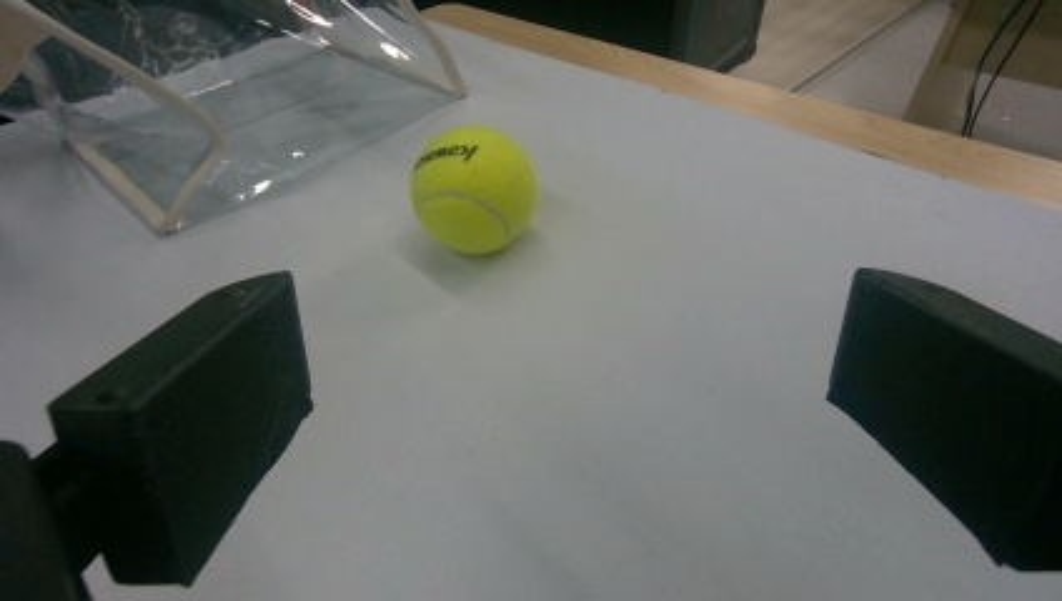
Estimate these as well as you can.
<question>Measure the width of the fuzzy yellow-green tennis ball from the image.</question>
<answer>Roughly 62 millimeters</answer>
